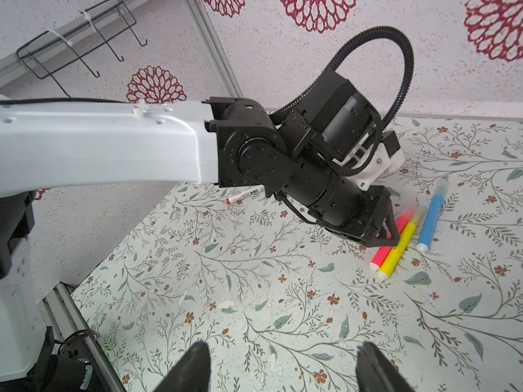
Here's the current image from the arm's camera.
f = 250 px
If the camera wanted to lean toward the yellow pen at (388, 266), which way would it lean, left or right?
Right

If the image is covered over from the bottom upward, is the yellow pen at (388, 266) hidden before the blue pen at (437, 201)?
Yes

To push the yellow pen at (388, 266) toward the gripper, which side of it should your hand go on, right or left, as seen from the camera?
Right

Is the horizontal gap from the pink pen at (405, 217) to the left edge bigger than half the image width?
Yes

